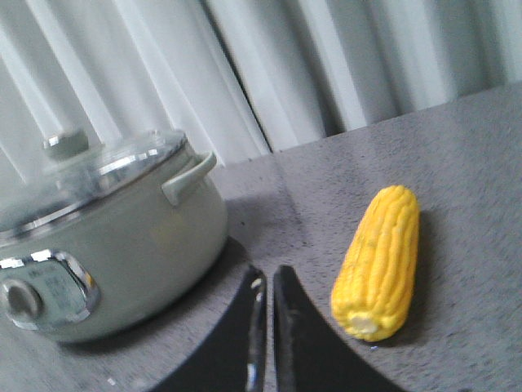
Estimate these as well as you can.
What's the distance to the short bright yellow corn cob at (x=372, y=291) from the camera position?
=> About 25.8 centimeters
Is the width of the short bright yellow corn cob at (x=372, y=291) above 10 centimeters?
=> No
